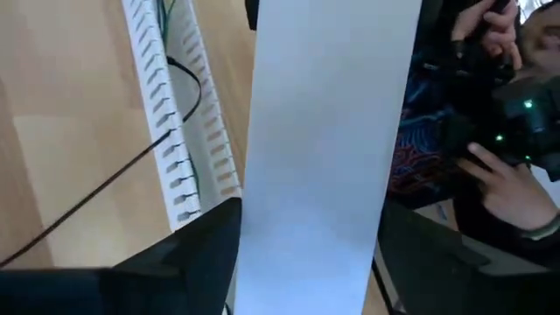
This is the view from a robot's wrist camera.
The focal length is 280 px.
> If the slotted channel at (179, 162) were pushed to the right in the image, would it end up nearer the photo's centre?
Yes
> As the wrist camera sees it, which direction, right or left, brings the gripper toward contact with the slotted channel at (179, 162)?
Left
